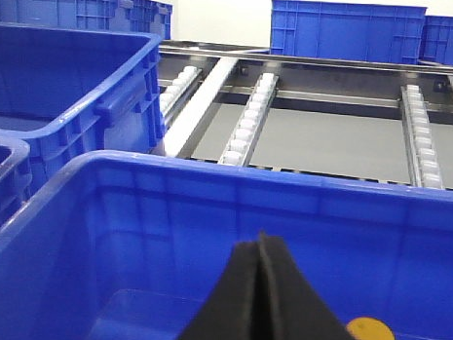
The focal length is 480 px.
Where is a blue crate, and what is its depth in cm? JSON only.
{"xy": [348, 31], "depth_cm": 139.2}
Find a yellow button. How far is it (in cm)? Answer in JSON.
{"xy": [370, 331], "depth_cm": 36.4}
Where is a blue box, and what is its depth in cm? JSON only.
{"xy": [43, 5], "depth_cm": 150.1}
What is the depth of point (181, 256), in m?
0.458
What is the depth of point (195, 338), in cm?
7.4
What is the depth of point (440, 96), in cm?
100.8
